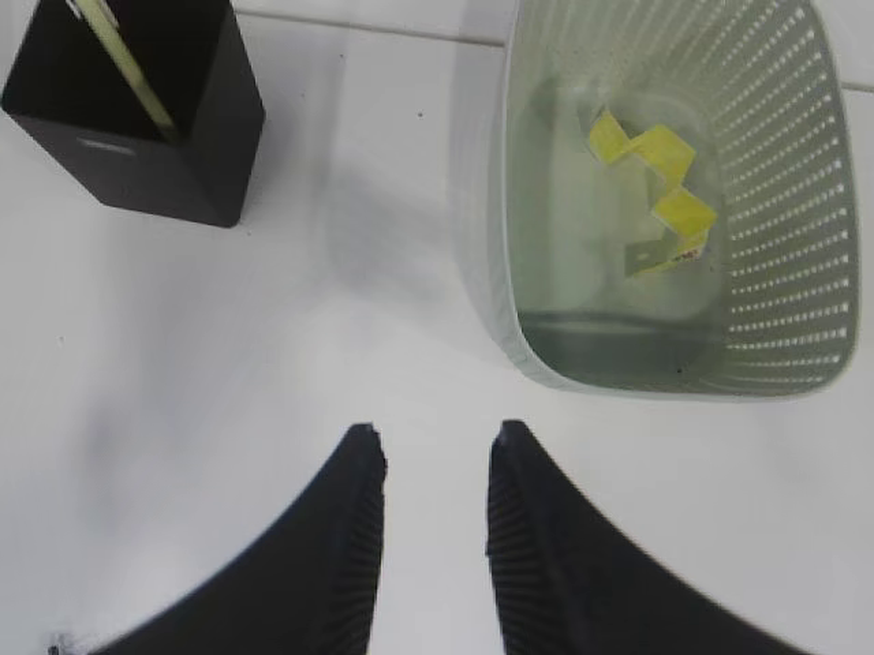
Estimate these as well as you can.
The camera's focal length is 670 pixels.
Report fingertip-to-basket at x=757, y=317 range.
a) 3.3 in
b) 11.2 in
c) 20.5 in
d) 6.1 in
b
